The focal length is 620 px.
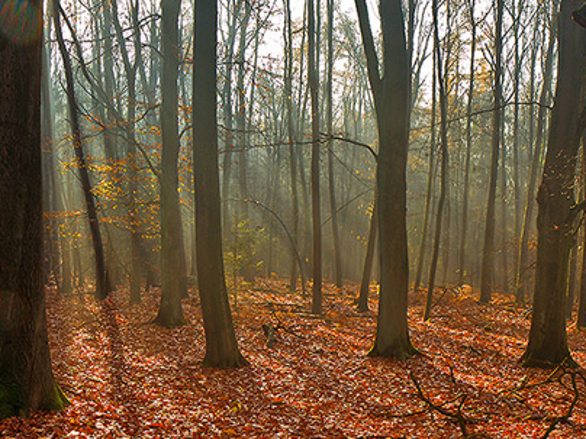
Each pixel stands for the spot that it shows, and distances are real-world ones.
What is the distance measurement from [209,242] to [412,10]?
9850 mm

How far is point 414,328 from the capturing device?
44.8ft

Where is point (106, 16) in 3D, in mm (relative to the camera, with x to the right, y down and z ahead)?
(-5413, -6068, 19471)

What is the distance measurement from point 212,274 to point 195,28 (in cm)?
346

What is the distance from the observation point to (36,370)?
6.49 m

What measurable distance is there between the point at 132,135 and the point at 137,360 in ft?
22.8

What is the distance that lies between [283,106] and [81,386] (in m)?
17.0

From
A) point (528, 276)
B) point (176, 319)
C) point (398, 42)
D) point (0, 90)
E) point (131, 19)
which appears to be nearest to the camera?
point (0, 90)

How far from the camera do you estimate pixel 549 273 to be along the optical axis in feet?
29.4

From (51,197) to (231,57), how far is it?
721cm

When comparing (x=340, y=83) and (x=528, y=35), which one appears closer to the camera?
(x=528, y=35)

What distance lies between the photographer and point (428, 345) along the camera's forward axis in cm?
1137

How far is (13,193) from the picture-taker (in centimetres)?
636

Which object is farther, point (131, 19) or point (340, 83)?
point (340, 83)

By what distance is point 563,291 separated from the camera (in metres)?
8.82

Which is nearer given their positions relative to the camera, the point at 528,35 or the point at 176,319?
the point at 176,319

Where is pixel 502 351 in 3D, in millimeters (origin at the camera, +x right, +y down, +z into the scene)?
(3817, 2398, 10832)

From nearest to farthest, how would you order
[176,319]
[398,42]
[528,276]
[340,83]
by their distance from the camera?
[398,42]
[176,319]
[528,276]
[340,83]

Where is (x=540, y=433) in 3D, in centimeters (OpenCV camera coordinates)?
(248, 215, 592)

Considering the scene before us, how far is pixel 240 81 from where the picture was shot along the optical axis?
21183mm

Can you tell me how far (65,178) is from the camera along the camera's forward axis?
27072 millimetres

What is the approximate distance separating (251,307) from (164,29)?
22.7ft

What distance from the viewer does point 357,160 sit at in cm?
3284
